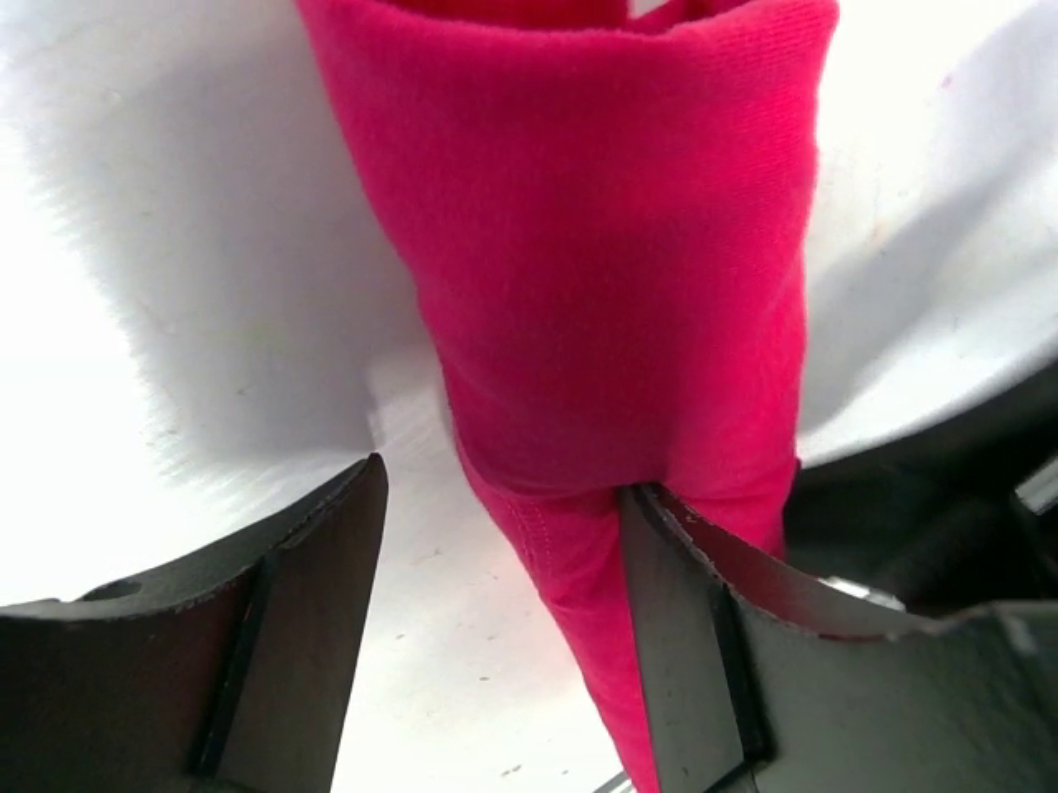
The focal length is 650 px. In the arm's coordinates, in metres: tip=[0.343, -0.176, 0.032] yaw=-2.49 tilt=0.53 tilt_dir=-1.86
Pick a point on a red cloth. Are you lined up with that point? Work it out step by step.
Red cloth: at (589, 177)
Going straight down, the gripper lands at: (500, 477)
Error right in the image: about 0.013 m
Error up in the image: about 0.069 m
Image right, in the arm's axes = (cos(yaw), sin(yaw)) = (cos(-2.49), sin(-2.49)) = (-0.795, -0.606)
Image up, in the arm's axes = (-sin(yaw), cos(yaw)) = (0.606, -0.795)
Move = error right * image right + error up * image up = 0.013 * (-0.795, -0.606) + 0.069 * (0.606, -0.795) = (0.031, -0.063) m
New position = tip + move = (0.343, -0.176) + (0.031, -0.063) = (0.374, -0.239) m
Distance to move = sqrt(0.031^2 + (-0.063)^2) = 0.070 m
Lined up (within 0.02 m)? 0.070 >= 0.02, so no
